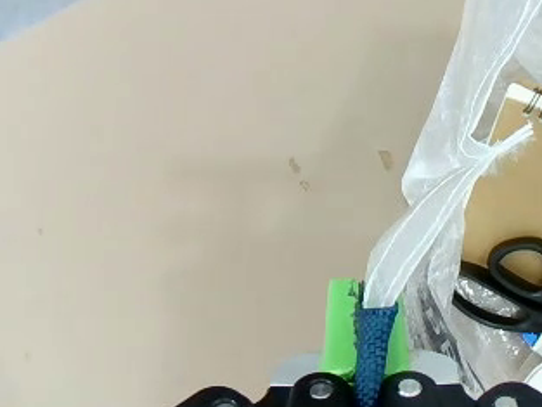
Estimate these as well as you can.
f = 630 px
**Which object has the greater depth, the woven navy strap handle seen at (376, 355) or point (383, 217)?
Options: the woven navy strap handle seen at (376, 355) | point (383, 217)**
point (383, 217)

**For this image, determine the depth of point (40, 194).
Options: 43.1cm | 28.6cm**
43.1cm

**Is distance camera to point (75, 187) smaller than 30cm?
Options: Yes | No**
No

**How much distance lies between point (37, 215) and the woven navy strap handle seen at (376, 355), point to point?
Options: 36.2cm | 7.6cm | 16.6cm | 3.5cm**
36.2cm

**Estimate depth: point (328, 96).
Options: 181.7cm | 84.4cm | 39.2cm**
39.2cm

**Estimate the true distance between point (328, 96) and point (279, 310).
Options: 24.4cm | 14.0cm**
14.0cm

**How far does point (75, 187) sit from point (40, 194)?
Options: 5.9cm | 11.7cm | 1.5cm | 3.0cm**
3.0cm

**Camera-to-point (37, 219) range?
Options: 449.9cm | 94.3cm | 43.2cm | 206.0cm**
43.2cm

